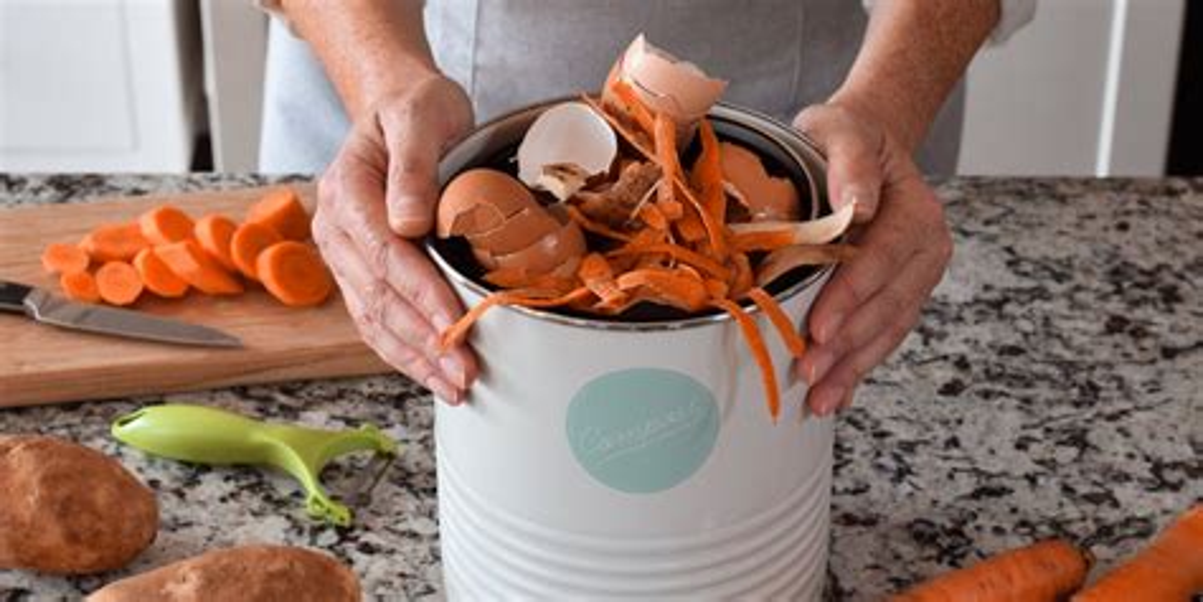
Tell me the distance from the camera to the cracked eggshell near <668, 82>. (Unit: feet) Round it.
=> around 4 ft
